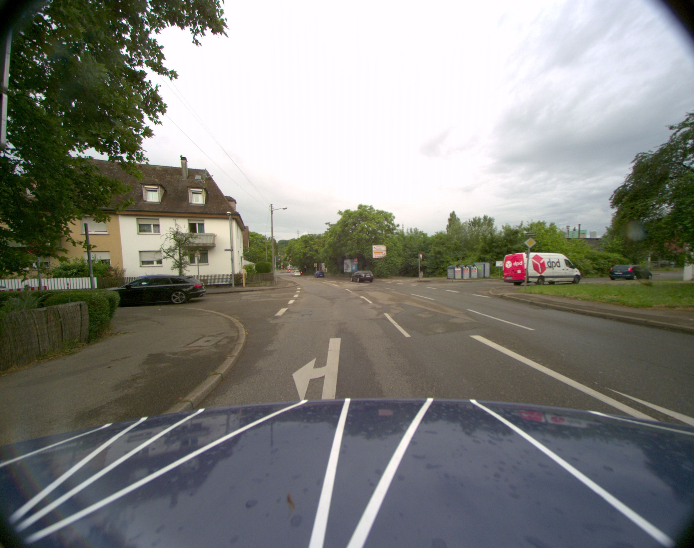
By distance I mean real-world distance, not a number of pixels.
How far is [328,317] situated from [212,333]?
12.1ft

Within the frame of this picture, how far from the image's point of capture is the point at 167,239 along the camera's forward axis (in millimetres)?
21905

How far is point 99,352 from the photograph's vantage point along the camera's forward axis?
16.4 feet

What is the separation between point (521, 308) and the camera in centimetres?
1006

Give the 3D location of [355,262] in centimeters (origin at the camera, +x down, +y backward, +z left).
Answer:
(-241, -4188, -133)

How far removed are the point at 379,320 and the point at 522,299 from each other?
25.9 feet

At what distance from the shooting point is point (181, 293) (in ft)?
41.4

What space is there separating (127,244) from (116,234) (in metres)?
1.13

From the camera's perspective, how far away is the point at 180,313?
31.6 feet

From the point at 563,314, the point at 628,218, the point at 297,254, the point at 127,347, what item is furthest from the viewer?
the point at 297,254

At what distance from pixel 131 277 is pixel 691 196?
34097 millimetres

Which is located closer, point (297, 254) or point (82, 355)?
point (82, 355)

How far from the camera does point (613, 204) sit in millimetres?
11982

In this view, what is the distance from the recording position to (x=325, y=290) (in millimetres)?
19638

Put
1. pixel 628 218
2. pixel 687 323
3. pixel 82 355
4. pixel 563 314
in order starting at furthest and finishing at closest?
pixel 628 218 → pixel 563 314 → pixel 687 323 → pixel 82 355

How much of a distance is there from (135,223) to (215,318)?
19500 millimetres

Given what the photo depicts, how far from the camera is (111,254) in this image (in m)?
20.7

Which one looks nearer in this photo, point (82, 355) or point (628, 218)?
point (82, 355)

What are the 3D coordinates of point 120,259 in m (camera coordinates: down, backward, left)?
(-1.50, -20.88, 19.54)

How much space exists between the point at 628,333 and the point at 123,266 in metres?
30.4

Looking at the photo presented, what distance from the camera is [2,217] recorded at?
5929 mm

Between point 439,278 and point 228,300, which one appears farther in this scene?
point 439,278

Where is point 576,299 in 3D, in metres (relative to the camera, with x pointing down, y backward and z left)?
(0.96, -10.25, -9.61)
